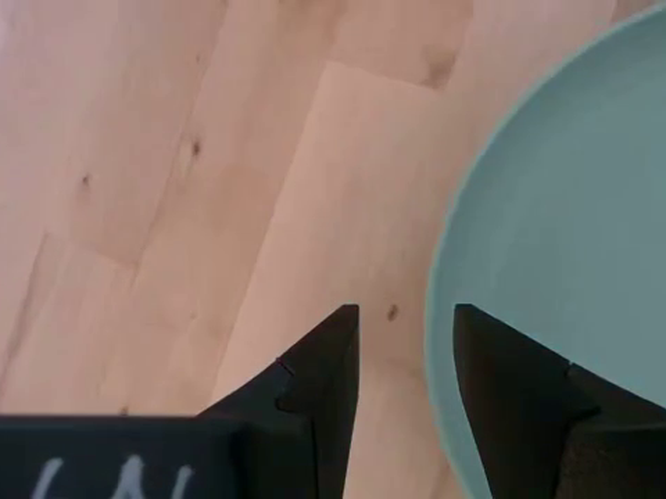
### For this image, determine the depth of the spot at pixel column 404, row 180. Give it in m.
0.171 metres from the camera.

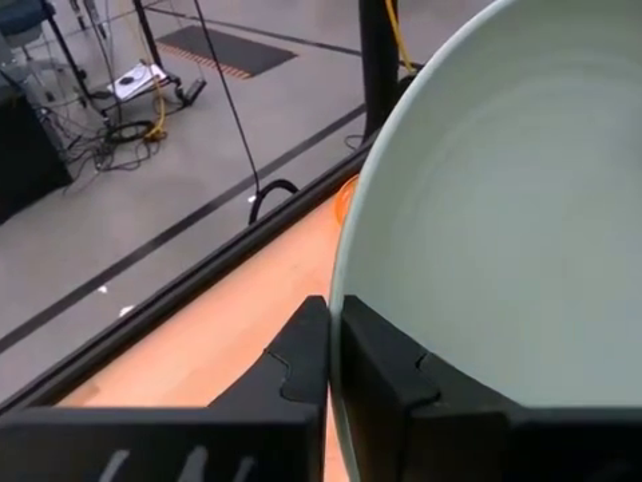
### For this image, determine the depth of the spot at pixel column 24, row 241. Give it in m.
1.959 metres from the camera.

